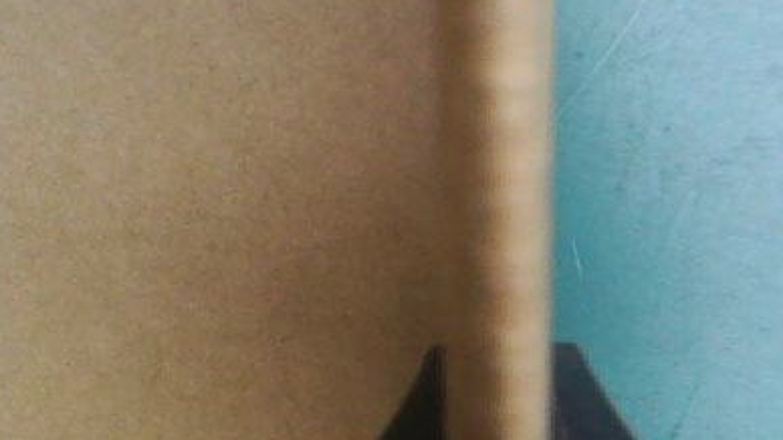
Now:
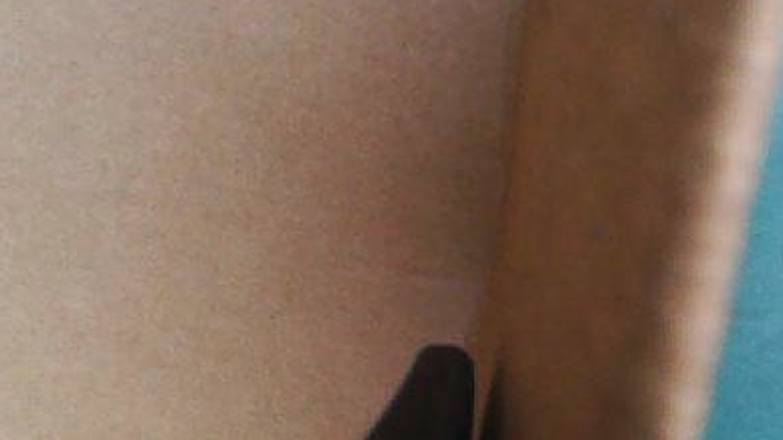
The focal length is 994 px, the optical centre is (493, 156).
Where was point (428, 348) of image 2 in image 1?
on the gripper
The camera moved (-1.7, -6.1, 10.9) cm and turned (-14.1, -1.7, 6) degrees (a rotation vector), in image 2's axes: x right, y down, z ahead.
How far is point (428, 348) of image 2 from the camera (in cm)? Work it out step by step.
In image 1: it moves with the camera, so can't triangulate
Estimated depth ~ 11.8 cm
